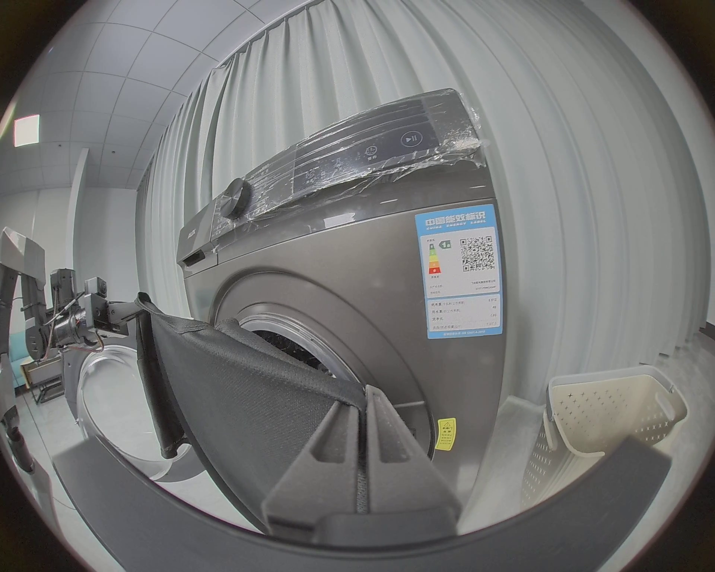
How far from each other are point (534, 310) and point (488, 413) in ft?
2.207

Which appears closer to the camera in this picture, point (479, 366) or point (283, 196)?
point (479, 366)

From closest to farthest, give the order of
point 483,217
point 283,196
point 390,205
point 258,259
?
point 483,217 → point 390,205 → point 283,196 → point 258,259

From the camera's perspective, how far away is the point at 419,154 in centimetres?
13.6

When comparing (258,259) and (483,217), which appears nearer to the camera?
(483,217)

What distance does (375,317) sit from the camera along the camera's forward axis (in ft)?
0.604

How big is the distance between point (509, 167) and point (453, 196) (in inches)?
27.49

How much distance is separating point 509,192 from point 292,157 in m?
0.736

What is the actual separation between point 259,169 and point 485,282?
0.300 meters

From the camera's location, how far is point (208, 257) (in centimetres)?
29.1

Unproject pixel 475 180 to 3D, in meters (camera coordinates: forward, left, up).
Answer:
(0.131, -0.096, 0.086)

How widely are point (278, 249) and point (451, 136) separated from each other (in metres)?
0.210

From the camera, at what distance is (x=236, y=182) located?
0.225 m

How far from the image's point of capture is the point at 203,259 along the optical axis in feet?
0.997

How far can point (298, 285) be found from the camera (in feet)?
0.725

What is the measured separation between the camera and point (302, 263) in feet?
0.680

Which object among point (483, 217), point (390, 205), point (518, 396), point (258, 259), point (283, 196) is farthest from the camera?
point (518, 396)

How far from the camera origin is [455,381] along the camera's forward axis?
160 mm

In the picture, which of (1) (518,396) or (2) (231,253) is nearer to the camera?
(2) (231,253)

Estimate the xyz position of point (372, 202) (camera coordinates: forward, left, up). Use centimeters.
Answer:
(16.6, -1.3, 7.5)

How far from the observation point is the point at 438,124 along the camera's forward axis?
0.129 m

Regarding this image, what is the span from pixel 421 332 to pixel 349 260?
0.096 metres

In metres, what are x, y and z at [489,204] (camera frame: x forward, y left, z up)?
(0.131, -0.106, 0.065)
